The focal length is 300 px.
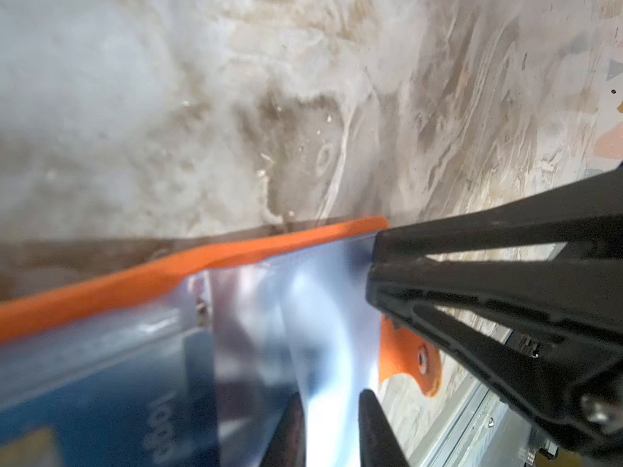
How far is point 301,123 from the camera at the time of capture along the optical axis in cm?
8.2

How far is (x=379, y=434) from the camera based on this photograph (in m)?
0.073

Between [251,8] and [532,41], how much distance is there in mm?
203

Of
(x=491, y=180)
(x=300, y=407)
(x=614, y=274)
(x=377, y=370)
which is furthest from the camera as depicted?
(x=491, y=180)

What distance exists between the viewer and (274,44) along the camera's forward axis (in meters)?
0.073

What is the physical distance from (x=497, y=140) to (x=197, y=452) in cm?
20.2

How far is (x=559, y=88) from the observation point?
0.248 meters

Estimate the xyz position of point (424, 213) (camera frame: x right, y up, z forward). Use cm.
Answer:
(5.2, 0.8, 13.5)

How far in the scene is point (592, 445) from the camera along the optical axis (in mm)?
80

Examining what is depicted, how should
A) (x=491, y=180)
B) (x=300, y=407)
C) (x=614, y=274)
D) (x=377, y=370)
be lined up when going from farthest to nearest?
(x=491, y=180), (x=377, y=370), (x=300, y=407), (x=614, y=274)

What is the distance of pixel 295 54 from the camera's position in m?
0.077

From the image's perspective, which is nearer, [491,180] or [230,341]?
[230,341]

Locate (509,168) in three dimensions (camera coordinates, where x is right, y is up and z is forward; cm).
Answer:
(13.8, 4.2, 20.1)

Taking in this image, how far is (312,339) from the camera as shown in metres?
0.096

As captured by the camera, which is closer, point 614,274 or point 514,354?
point 614,274

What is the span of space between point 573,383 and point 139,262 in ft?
0.375

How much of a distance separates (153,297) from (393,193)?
0.087 meters

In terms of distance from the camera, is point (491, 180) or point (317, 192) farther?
point (491, 180)

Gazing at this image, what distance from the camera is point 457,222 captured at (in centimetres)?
8.9

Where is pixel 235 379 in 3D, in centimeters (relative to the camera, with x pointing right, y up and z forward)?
(-1.9, -3.4, 7.8)

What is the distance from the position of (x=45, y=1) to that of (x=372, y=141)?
81 mm

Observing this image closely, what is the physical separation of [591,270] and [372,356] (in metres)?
0.079

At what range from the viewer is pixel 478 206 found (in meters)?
0.177
